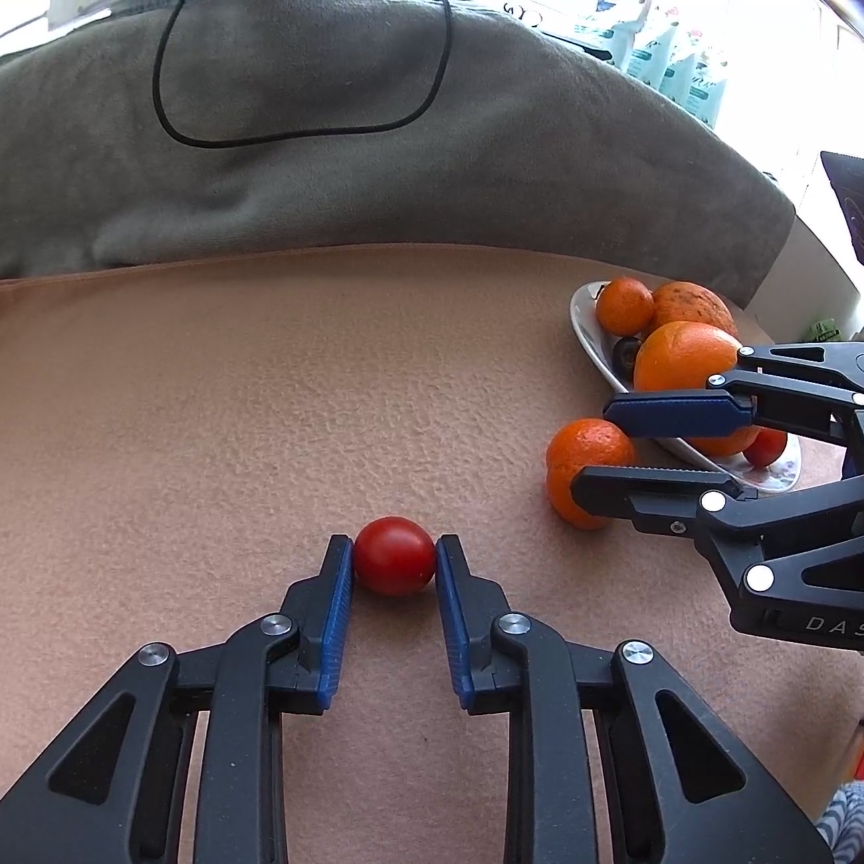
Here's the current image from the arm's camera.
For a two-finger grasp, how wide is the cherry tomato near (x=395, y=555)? About 24 millimeters
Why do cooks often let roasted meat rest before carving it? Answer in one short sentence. Resting helps the meat keep more of its juices when it is cut.
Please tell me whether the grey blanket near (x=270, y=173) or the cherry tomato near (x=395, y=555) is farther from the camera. The grey blanket
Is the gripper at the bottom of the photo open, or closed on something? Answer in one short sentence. It is closed on a small round red item.
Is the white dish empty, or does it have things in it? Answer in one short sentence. The white dish has several fruits in it.
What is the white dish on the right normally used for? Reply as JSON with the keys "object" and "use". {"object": "white dish", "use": "holding or serving food"}
